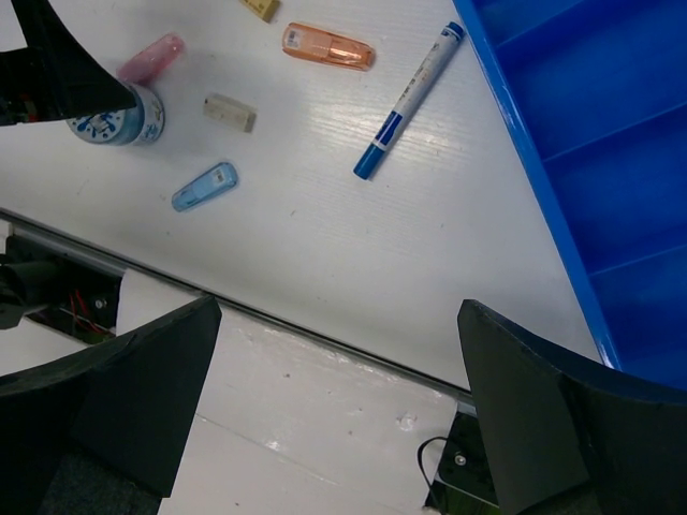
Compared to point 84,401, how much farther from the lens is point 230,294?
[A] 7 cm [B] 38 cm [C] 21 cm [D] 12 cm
B
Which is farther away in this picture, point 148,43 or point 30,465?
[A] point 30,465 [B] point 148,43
B
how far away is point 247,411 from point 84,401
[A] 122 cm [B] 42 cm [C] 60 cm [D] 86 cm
B
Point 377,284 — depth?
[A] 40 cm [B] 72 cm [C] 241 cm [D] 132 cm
A
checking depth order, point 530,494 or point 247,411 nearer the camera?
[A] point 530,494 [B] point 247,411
A
